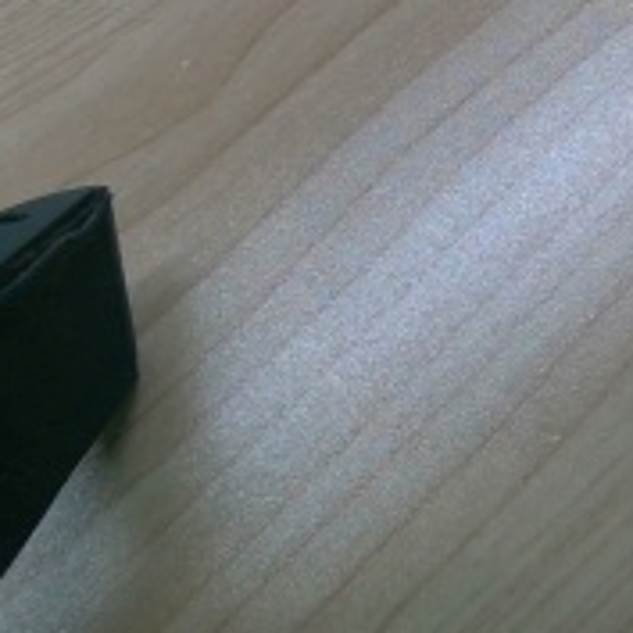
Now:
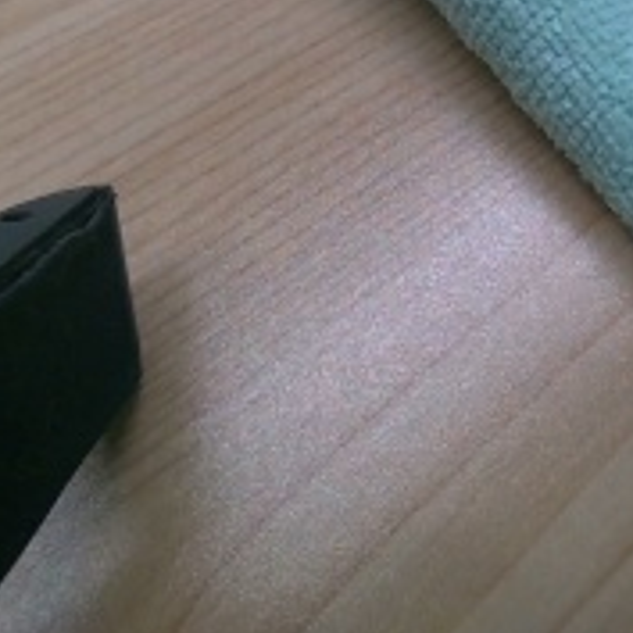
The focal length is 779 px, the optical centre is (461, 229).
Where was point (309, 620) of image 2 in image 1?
[347, 47]
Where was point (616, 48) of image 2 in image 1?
out of view
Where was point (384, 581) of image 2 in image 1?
[403, 25]
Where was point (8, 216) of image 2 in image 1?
on the gripper
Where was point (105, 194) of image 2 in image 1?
on the gripper
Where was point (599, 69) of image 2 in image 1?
out of view
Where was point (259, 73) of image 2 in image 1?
out of view
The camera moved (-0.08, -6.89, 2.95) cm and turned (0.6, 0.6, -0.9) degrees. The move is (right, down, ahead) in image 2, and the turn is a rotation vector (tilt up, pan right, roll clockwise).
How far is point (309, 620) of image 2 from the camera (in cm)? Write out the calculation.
Match in image 1: (347, 47)
Lens distortion: small
With the camera's turn undone = (347, 47) rotated by (-0.6, -0.6, 0.9) degrees = (342, 53)
Shift in y = 53 − 620 = -567 px
Pixels from centre = 53 − 229 = -176 px
Depth = (focal length × move down − pixels from centre × move ahead) / shift = (779 × (-6.89) − (-176) × 2.95) / (-567) = (-5367.31 − (-519.2)) / (-567) = -4848.11 / (-567) = 8.6 cm
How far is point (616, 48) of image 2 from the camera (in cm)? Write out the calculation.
Match in image 1: out of view, so can't triangulate
Depth by eye ≈ 9.5 cm
